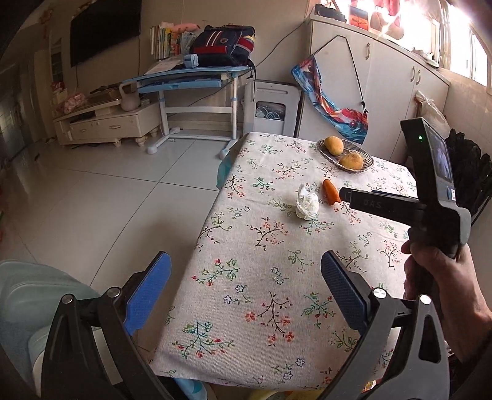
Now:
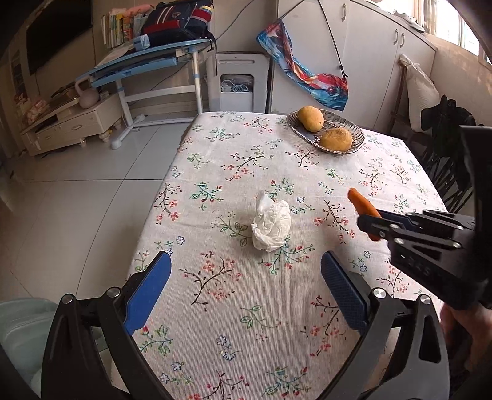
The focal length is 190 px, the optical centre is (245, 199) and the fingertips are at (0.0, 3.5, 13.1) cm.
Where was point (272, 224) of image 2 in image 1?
[308, 203]
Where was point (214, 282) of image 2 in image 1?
[270, 234]
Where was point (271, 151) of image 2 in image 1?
[305, 165]
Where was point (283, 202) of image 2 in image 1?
[314, 193]
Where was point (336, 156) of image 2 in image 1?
[350, 173]
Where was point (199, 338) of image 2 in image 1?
[259, 268]
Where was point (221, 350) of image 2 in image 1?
[274, 276]
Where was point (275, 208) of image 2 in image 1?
[310, 195]
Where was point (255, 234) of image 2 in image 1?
[298, 208]
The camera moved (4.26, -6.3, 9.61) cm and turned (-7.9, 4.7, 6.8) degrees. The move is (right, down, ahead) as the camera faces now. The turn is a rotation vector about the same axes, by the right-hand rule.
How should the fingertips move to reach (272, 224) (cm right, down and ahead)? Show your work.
Match in image 1: (308, 203)
Lens distortion: small
Without the rotation = (308, 203) rotated by (7.9, -4.7, -6.8) degrees = (290, 170)
Shift in y = 170 - 224 = -54 px
Pixels from centre = 170 - 199 = -29 px
Depth = (focal length * move down - pixels from centre * move ahead) / shift = (190 * (-6.3) - (-29) * 9.61) / (-54) = (-1197 - (-278.69)) / (-54) = -918.31 / (-54) = 17.0 cm
Right of the camera = (x - centre x) * depth / focal length = (272 - 245) * 17.0 / 190 = 2.4 cm
Down from the camera = (y - centre y) * depth / focal length = (224 - 199) * 17.0 / 190 = 2.2 cm
Offset = (right, down, depth) - fingertips = (2.4, 2.2, 17.0) - (0.0, 3.5, 13.1) = (2.4, -1.3, 3.9) cm
Would closing now pinch that exact spot? no
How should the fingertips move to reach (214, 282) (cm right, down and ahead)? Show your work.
Match in image 1: (270, 234)
Lens distortion: too large to triangulate
Depth by eye: about 15.2 cm
Right of the camera: about -2.6 cm
Down from the camera: about 7.1 cm
Offset = (right, down, depth) - fingertips = (-2.6, 7.1, 15.2) - (0.0, 3.5, 13.1) = (-2.6, 3.6, 2.1) cm
Would closing now pinch that exact spot? no
